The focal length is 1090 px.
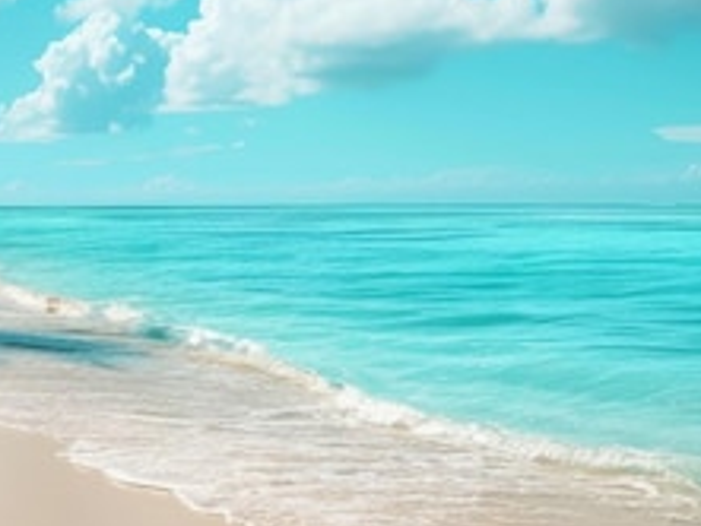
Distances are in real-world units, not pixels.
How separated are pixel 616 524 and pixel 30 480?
9.86 feet

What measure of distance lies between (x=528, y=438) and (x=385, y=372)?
12.6 ft

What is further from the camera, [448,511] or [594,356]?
[594,356]

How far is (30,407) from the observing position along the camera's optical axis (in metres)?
8.05

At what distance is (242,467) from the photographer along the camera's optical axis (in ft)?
21.3

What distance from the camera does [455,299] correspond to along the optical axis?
20729mm

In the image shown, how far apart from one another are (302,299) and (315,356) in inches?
298

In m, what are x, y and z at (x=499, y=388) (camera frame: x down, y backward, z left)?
(1.23, -10.79, -1.49)

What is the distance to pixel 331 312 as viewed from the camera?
18289 millimetres

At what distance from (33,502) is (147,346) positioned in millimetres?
7940

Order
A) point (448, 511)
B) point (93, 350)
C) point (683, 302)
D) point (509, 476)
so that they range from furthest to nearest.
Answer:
1. point (683, 302)
2. point (93, 350)
3. point (509, 476)
4. point (448, 511)

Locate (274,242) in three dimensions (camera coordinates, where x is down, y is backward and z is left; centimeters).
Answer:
(-97, -4898, 335)

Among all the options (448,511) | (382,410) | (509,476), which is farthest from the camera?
(382,410)

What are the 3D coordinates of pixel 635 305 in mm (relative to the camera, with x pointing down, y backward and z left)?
(756, -19304, -5121)

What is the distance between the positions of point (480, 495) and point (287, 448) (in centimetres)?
157

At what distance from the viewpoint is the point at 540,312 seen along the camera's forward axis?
18.2 metres

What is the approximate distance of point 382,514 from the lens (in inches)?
220

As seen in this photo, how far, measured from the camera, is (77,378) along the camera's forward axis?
9792 mm

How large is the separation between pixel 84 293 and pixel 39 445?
51.7 ft

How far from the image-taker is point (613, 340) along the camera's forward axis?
47.2 ft

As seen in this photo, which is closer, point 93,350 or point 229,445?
point 229,445

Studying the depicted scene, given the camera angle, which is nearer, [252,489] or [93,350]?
[252,489]

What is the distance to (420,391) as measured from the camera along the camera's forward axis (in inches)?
418
